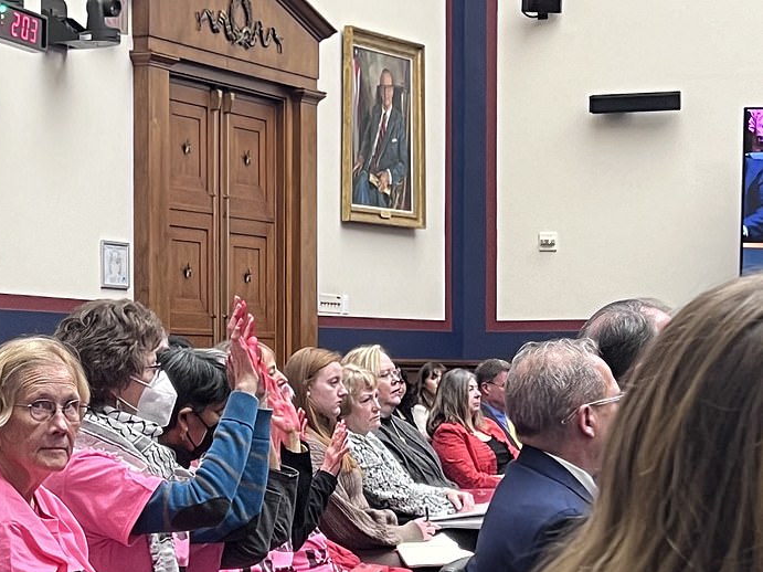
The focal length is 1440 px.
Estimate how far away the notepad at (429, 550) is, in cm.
505.9
